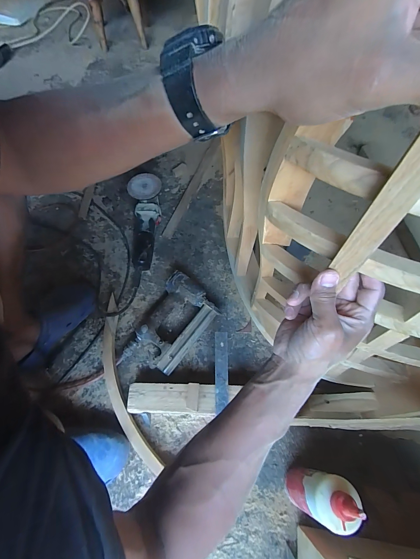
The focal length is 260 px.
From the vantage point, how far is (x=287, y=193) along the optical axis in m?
0.289

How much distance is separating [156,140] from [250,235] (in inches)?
10.92

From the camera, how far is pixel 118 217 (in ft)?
2.784

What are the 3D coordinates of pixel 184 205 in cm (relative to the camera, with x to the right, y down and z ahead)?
(-8.6, -24.7, 87.0)

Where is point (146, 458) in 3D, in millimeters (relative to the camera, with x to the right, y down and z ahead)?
(-126, 357, 520)

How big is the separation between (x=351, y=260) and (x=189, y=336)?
18.41 inches

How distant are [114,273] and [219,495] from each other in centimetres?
61.2

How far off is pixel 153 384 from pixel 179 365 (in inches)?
3.11

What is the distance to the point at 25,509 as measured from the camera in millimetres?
160

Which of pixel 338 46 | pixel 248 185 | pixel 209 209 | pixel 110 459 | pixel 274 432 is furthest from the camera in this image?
pixel 209 209

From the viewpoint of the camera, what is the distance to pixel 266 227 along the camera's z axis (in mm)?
334

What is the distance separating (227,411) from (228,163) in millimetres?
439

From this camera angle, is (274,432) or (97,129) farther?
(274,432)

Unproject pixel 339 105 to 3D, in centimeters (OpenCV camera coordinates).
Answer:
(6.7, -9.1, 13.6)

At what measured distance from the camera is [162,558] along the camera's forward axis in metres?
0.241

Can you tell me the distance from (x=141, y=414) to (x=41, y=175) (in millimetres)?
523

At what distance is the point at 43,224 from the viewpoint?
2.758 ft

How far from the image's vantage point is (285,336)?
301mm

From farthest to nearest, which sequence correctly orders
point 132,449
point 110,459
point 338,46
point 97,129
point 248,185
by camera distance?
point 132,449 > point 110,459 > point 248,185 > point 97,129 > point 338,46

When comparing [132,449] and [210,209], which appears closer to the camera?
[132,449]

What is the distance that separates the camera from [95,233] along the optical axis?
81.7 cm

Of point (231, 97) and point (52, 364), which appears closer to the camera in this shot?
point (231, 97)

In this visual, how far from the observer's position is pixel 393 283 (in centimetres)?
25.7
